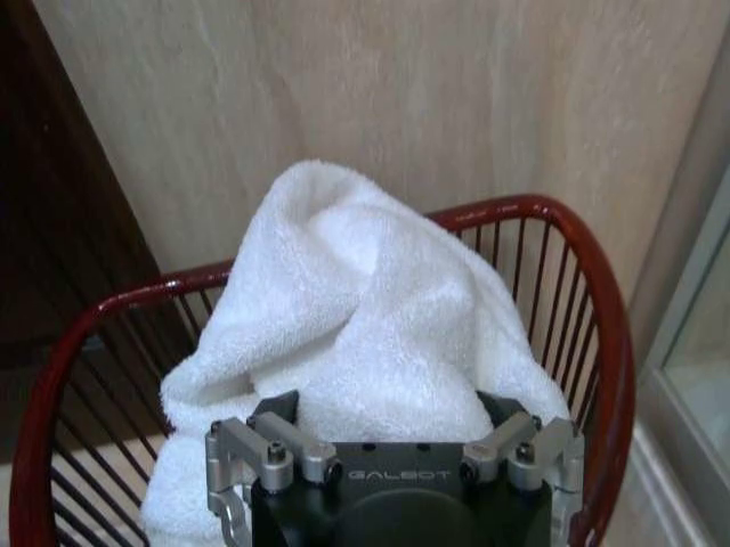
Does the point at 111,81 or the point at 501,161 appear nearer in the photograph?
the point at 111,81

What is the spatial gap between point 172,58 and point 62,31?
7.2cm

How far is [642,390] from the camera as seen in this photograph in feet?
1.615

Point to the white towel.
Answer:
[365,331]

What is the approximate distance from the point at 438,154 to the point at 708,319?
0.334m

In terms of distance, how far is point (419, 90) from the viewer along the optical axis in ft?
0.972

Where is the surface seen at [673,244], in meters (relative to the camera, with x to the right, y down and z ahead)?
(0.325, -0.028, 0.395)

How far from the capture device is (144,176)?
31.5cm

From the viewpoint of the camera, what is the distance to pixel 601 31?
0.282 metres

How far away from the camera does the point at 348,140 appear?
1.032 feet

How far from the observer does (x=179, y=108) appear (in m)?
0.292

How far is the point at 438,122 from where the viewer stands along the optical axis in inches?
12.26

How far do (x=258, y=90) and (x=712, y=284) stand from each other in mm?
467

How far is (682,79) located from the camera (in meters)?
0.306

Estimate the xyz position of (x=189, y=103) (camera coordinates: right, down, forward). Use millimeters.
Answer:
(-145, -105, 290)

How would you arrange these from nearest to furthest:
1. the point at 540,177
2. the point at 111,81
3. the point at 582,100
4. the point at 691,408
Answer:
the point at 111,81 → the point at 582,100 → the point at 540,177 → the point at 691,408

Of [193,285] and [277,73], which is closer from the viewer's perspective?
[277,73]

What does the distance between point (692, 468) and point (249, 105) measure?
1.865 feet
